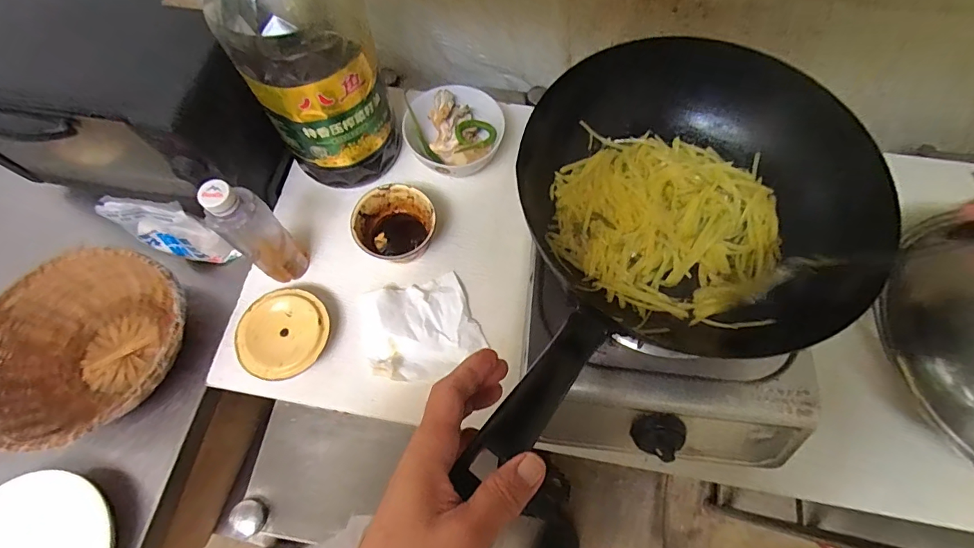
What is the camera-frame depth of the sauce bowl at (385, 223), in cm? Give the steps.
Edge pixels: (349, 222), (436, 222)
Real size across the view: about 11.7 cm
Size in pixels = 436 - 349 = 87 px
Focal length: about 450 px
Distance from the camera = focal length * real size / size in pixels = 450 * 11.7 / 87 = 60.5 cm
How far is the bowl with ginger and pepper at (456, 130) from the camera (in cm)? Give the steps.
Edge pixels: (401, 130), (505, 130)
Real size across the view: about 15.1 cm
Size in pixels = 505 - 401 = 104 px
Distance from the camera = focal length * real size / size in pixels = 450 * 15.1 / 104 = 65.3 cm
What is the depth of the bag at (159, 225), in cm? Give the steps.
Edge pixels: (106, 195), (230, 262)
Real size across the view: about 18.0 cm
Size in pixels = sqrt((230 - 106)^2 + (262 - 195)^2) = 141 px
Distance from the camera = focal length * real size / size in pixels = 450 * 18.0 / 141 = 57.4 cm
